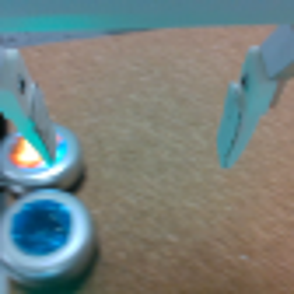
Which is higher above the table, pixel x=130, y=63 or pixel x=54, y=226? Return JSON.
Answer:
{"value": "pixel x=54, y=226"}
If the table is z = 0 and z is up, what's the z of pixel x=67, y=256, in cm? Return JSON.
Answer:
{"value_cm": 3.4}
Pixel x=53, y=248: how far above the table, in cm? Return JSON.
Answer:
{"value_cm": 3.5}
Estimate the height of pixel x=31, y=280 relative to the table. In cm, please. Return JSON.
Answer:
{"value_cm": 2.6}
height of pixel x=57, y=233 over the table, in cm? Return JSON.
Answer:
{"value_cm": 3.6}
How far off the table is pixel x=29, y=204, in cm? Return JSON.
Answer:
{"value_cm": 4.1}
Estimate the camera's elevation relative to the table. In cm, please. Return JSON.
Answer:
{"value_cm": 27.2}
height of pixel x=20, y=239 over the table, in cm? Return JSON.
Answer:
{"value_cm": 4.0}
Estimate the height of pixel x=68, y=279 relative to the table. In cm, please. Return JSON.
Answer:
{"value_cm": 1.6}
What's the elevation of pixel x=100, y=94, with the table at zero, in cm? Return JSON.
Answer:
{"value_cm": 0.0}
